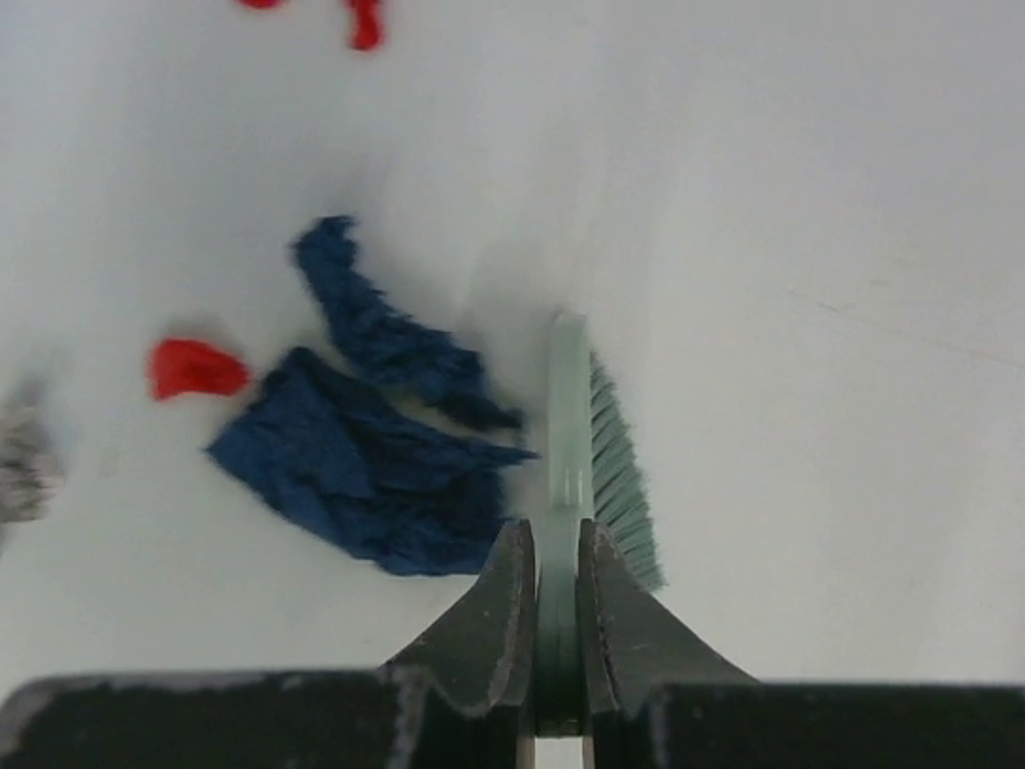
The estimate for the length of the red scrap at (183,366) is 34 millimeters.
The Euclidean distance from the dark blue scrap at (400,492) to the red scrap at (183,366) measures 92 millimeters.
